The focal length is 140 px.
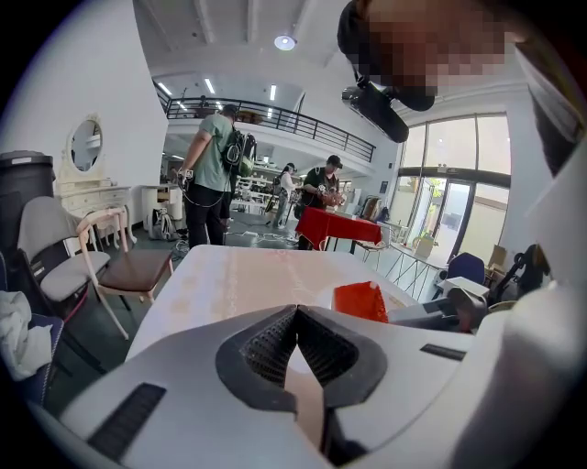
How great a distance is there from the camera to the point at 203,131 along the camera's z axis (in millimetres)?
725

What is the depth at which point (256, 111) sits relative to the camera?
3.669 m

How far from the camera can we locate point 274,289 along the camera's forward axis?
11.70 inches

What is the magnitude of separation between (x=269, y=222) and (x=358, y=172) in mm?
3992

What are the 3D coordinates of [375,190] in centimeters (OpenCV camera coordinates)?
(295.3, -168.5, 453.0)

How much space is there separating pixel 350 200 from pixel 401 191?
77.83 inches

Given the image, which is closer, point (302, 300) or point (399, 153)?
point (302, 300)

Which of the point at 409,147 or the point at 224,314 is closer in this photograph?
the point at 224,314

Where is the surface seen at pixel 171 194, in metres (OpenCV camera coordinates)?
(-1.870, -0.647, 1.664)

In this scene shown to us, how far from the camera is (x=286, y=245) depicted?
7.605 feet

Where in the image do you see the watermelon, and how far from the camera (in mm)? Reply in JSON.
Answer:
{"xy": [359, 300], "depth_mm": 128}

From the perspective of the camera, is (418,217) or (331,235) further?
(418,217)

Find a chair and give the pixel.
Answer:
(101, 266)

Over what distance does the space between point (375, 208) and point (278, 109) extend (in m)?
4.596

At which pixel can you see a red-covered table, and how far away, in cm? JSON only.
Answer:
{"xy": [340, 224], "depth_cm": 130.1}

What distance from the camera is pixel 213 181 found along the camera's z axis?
0.941 meters

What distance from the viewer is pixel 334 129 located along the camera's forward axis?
4.122m

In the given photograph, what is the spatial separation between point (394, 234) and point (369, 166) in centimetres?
275.6

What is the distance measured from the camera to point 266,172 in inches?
173.96

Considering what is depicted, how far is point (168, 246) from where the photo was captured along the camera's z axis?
55.49 inches
